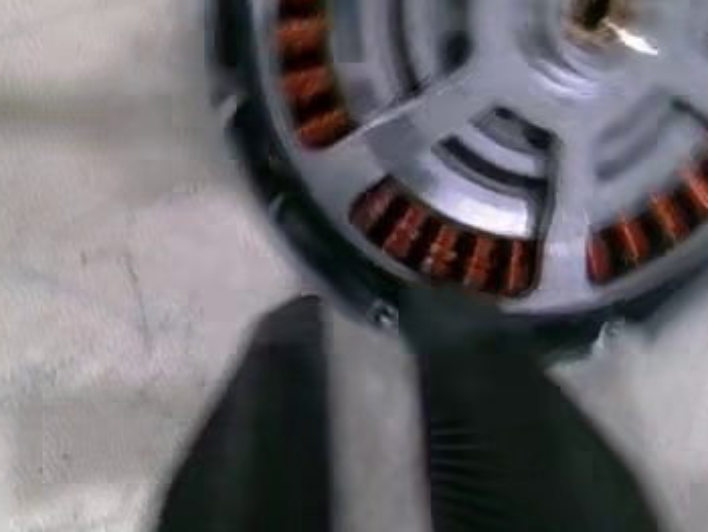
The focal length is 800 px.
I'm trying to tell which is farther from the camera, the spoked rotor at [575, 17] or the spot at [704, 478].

The spot at [704, 478] is the more distant one.

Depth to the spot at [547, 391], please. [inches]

Estimated at 3.1in.

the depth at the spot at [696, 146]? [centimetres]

The spot at [696, 146] sits about 11.8cm away.

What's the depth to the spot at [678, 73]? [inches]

Close to 4.5in.

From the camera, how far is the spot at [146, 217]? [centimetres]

Estimated at 11.5cm.

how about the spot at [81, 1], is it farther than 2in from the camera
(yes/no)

Yes

